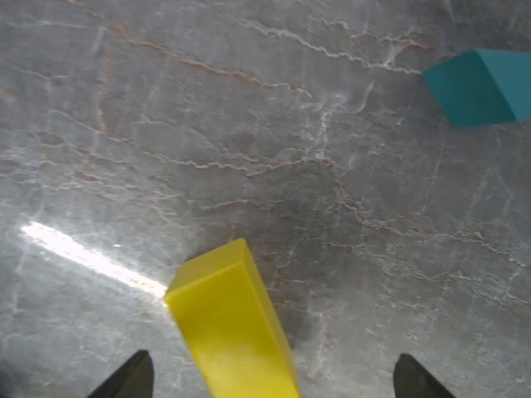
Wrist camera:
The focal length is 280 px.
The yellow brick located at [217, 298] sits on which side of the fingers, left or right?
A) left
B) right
A) left
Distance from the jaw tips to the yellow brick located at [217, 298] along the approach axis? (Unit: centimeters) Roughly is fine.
1 cm
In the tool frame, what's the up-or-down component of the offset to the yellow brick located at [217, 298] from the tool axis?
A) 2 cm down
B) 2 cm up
B) 2 cm up
